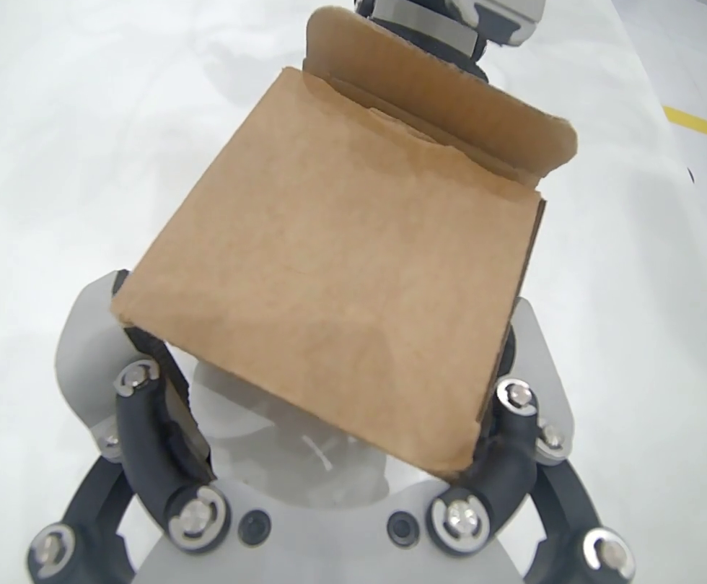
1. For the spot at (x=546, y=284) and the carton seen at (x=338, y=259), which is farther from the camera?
The spot at (x=546, y=284).
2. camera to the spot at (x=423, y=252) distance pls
~87 mm.
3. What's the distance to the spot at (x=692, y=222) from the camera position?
~255 mm.
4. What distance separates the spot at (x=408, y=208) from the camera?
~91 mm.
